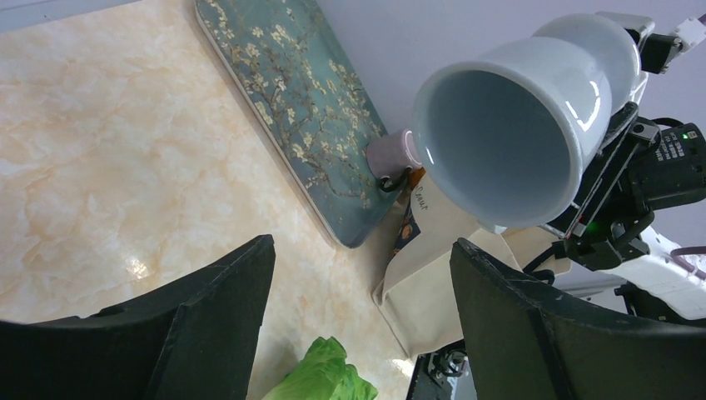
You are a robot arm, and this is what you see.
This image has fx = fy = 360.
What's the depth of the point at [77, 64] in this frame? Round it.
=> 37 centimetres, roughly.
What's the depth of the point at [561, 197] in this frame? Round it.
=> 15 centimetres, roughly.
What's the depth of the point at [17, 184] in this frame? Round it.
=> 30 centimetres, roughly.
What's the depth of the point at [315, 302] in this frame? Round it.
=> 52 centimetres, roughly.
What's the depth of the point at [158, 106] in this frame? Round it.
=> 42 centimetres, roughly.
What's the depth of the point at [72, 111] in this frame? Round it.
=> 35 centimetres, roughly.
